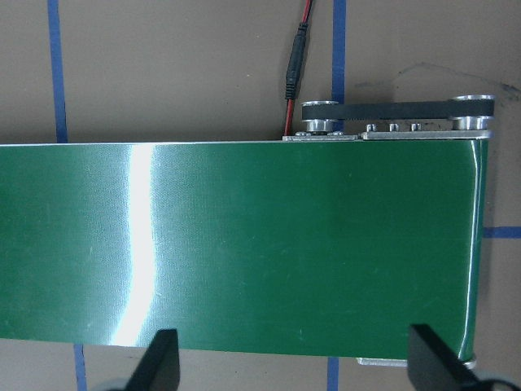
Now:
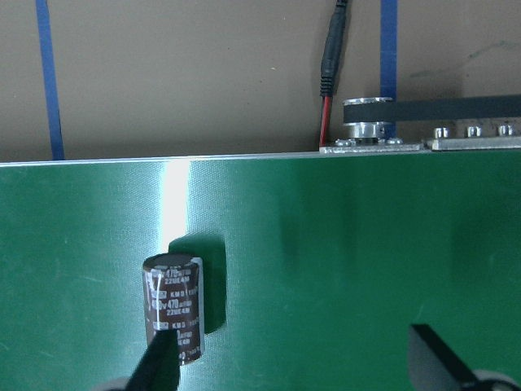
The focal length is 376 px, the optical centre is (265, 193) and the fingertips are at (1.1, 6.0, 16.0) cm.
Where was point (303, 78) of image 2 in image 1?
[272, 84]
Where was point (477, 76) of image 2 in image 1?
[404, 88]
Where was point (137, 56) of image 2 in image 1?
[135, 60]
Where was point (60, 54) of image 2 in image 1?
[68, 56]
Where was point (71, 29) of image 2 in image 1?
[78, 35]
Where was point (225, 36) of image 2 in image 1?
[210, 47]
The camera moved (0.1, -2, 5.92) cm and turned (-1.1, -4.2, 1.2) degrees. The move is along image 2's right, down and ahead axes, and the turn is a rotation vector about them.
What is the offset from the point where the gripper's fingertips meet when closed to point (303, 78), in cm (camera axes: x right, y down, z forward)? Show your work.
Same point in image 1: (272, 84)
Lens distortion: small
With the camera's turn undone = (272, 84) rotated by (1.1, 4.2, -1.2) degrees = (297, 75)
Parallax in x = 297 - 303 = -6 px, too small to triangulate
Depth ≈ 24.5 cm
Right of the camera = (x - centre x) × depth / focal length = (303 - 265) × 24.5 / 376 = 2.5 cm
Down from the camera = (y - centre y) × depth / focal length = (78 - 193) × 24.5 / 376 = -7.5 cm
From the fingertips = (right, down, depth) - fingertips = (2.5, -7.5, 24.5) - (1.1, 6.0, 16.0) = (1.4, -13.5, 8.5) cm
Is that point where the fingertips would close? no
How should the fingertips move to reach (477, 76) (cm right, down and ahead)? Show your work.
Same point in image 1: (404, 88)
Lens distortion: small
With the camera's turn undone = (404, 88) rotated by (1.1, 4.2, -1.2) degrees = (435, 74)
Parallax in x = 435 - 477 = -42 px
Pixels from centre = 435 - 265 = 170 px
Depth = (focal length × move right - pixels from centre × move ahead) / parallax = (376 × 0.1 - 170 × 5.92) / (-42) = (37.6 - 1006.4) / (-42) = -968.8 / (-42) = 23.1 cm
Right of the camera = (x - centre x) × depth / focal length = (477 - 265) × 23.1 / 376 = 13.0 cm
Down from the camera = (y - centre y) × depth / focal length = (76 - 193) × 23.1 / 376 = -7.2 cm
From the fingertips = (right, down, depth) - fingertips = (13.0, -7.2, 23.1) - (1.1, 6.0, 16.0) = (11.9, -13.2, 7.1) cm
Is that point where the fingertips would close? no
